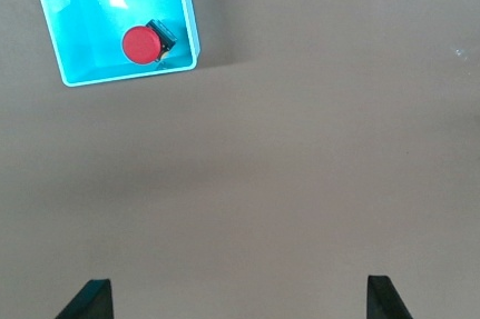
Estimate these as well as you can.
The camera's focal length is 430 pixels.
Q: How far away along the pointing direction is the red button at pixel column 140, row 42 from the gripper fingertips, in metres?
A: Still 0.278 metres.
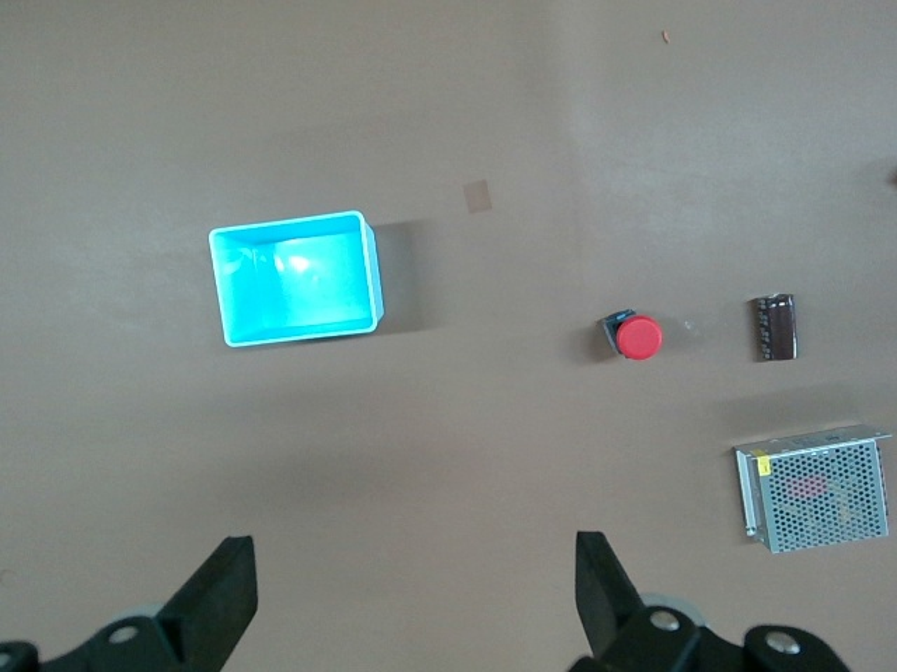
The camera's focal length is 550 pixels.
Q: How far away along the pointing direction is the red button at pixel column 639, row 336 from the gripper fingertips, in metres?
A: Still 0.310 metres.
